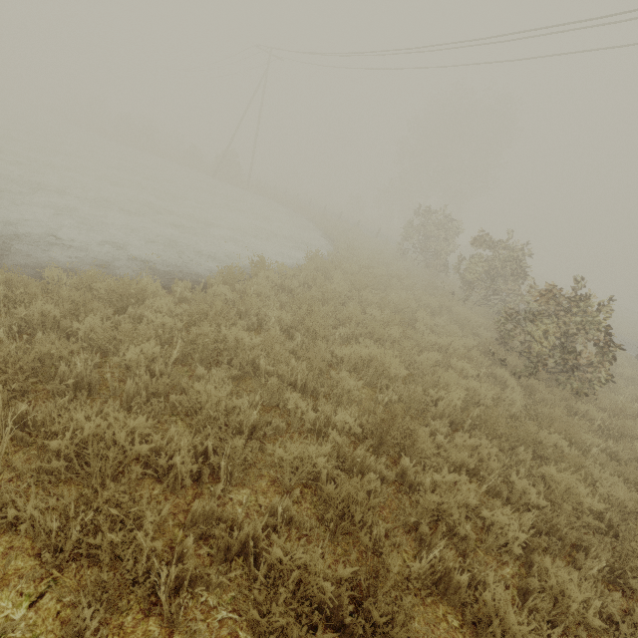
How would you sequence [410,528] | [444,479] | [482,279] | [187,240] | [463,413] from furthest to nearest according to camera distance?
[482,279]
[187,240]
[463,413]
[444,479]
[410,528]

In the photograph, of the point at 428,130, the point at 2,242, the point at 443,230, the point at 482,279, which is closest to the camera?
the point at 2,242

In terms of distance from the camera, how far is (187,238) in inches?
430

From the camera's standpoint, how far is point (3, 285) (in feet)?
13.9

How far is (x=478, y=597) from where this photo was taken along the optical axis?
274 centimetres

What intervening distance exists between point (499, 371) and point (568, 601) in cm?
505

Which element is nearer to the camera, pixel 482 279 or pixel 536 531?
pixel 536 531

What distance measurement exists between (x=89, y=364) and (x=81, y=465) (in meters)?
1.15

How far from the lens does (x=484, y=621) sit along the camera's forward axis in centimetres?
252

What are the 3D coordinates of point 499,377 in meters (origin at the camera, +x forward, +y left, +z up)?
(7.24, -4.11, -1.32)

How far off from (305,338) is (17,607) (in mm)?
4353

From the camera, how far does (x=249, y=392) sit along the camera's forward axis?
4.50 metres

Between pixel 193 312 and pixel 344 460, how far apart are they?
320cm

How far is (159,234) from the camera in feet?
33.8

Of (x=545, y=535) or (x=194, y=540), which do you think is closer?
(x=194, y=540)

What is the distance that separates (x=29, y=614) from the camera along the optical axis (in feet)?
6.45

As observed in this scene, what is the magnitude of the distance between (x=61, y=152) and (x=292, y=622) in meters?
26.1

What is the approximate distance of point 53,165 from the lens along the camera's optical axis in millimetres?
14859

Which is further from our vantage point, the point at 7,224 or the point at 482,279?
the point at 482,279

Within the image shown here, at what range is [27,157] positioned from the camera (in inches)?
585

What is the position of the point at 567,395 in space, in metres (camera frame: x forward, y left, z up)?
(6.86, -5.35, -1.64)
